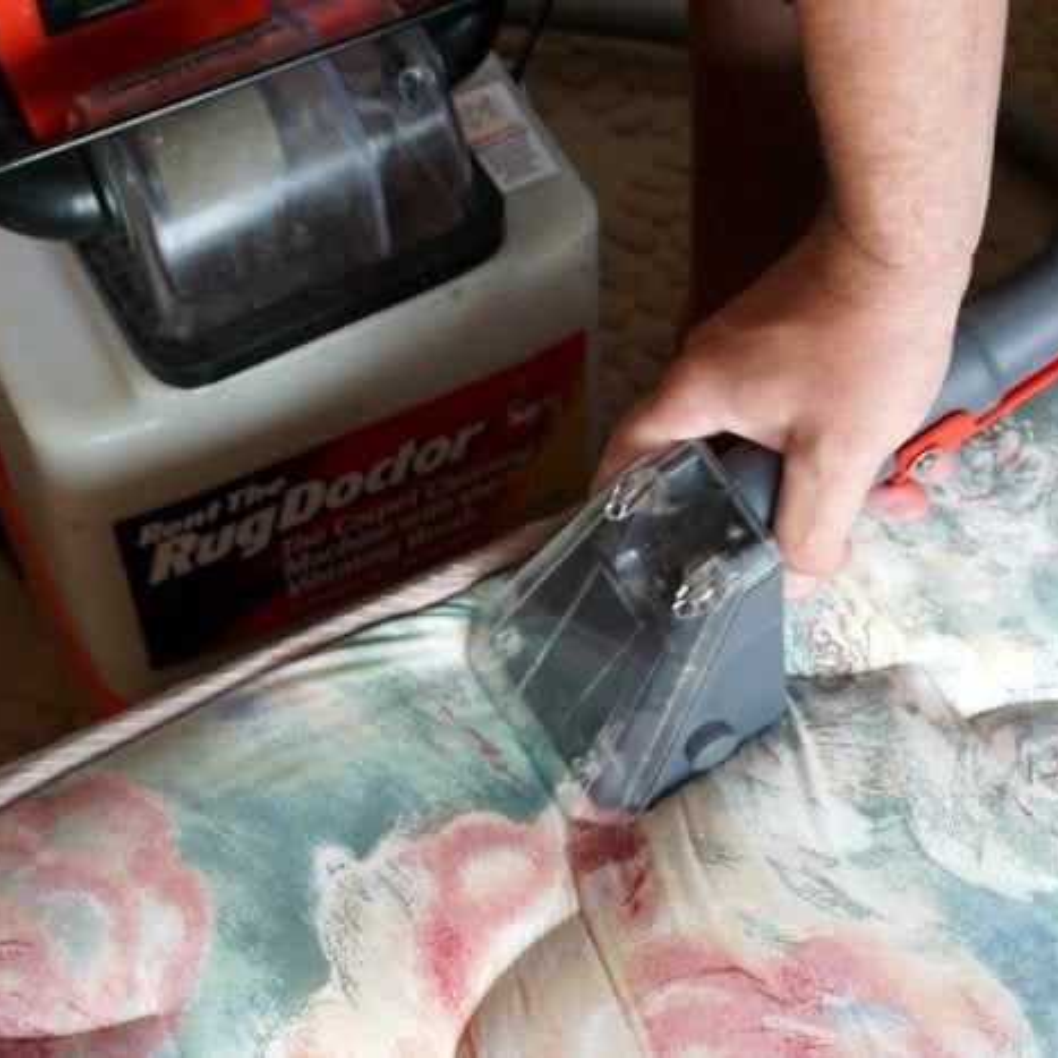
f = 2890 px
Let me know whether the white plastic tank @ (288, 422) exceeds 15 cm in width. Yes.
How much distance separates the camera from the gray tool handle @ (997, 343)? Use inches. 40.5 in.
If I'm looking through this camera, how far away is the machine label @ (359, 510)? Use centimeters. 121.2 cm.
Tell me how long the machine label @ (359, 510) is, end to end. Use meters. 0.205 m.
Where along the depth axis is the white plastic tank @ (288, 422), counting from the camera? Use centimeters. 114.1 cm.
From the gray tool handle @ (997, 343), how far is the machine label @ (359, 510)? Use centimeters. 31.0 cm.
